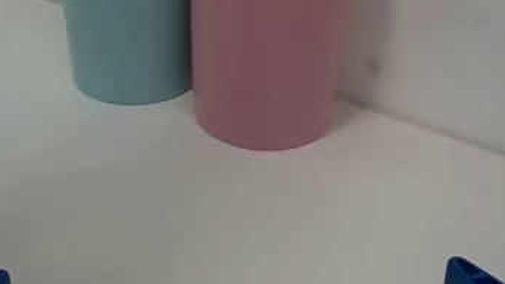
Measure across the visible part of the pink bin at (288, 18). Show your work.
Physical span ≈ 14.2 cm
Opposite edges: (192, 18), (345, 18)
Apparent span = 345 - 192 = 153 px
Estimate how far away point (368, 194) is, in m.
0.518
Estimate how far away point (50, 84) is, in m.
0.668
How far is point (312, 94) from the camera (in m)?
0.549
